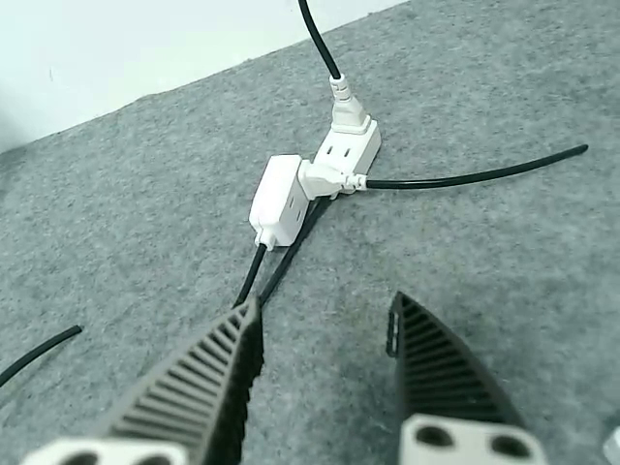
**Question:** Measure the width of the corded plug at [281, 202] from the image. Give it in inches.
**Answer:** 1.2

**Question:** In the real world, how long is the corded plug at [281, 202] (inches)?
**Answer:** 2.2

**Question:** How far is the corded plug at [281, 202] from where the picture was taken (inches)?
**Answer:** 9.4

